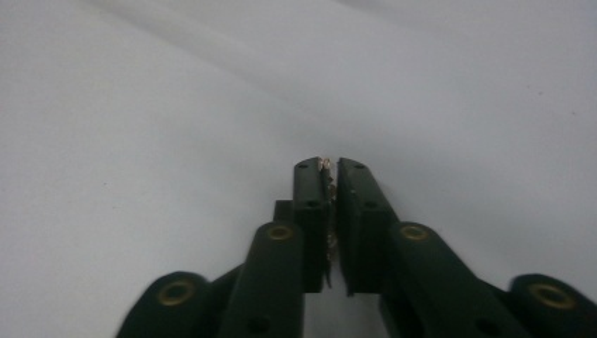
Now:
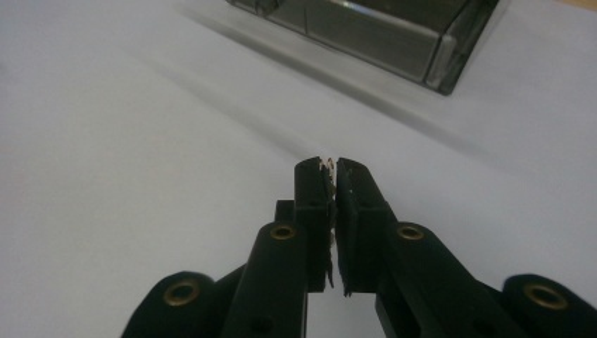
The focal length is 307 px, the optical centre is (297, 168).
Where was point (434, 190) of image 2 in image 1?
[323, 56]
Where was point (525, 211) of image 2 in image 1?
[438, 74]
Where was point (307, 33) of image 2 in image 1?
out of view
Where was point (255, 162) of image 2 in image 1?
[81, 37]
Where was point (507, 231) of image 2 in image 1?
[414, 97]
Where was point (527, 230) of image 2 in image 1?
[438, 94]
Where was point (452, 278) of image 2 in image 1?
on the gripper
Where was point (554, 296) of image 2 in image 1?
on the gripper
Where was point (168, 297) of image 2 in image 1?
on the gripper
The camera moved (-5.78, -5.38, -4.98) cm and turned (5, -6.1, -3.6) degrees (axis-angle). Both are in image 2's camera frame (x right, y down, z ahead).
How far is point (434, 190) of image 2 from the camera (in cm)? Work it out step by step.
Match in image 1: (323, 56)
Lens distortion: small
Corrected for the turn = (323, 56) rotated by (-5, 6.1, 3.6) degrees = (361, 87)
Disparity in y = 87 - 190 = -103 px
Pixels from centre = 87 - 168 = -81 px
Depth = (focal length × move down - pixels from centre × move ahead) / disparity = (307 × (-5.38) - (-81) × (-4.98)) / (-103) = (-1651.66 - 403.38) / (-103) = -2055.04 / (-103) = 20.0 cm
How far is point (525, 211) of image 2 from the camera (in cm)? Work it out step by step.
Match in image 1: (438, 74)
Lens distortion: small
Corrected for the turn = (438, 74) rotated by (-5, 6.1, 3.6) degrees = (481, 108)
Disparity in y = 108 - 211 = -103 px
Pixels from centre = 108 - 168 = -60 px
Depth = (focal length × move down - pixels from centre × move ahead) / disparity = (307 × (-5.38) - (-60) × (-4.98)) / (-103) = (-1651.66 - 298.8) / (-103) = -1950.46 / (-103) = 18.9 cm
